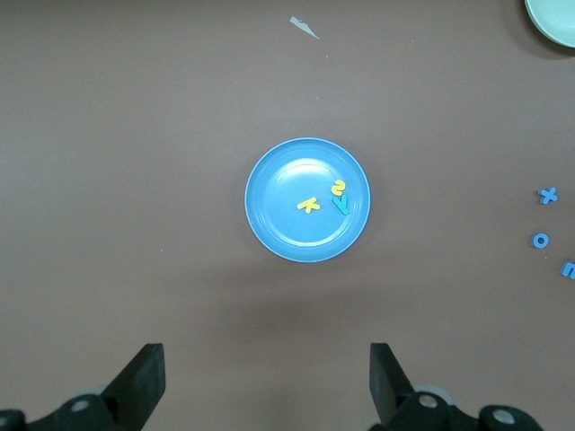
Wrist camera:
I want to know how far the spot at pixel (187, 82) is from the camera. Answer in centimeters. 55.6 cm.
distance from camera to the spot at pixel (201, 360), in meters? 0.603 m.
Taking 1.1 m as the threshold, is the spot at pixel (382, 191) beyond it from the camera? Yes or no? No.
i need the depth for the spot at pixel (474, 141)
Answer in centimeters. 56.0 cm.
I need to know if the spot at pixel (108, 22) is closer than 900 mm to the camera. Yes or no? Yes.
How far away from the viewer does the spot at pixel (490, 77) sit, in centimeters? 55.0 cm.
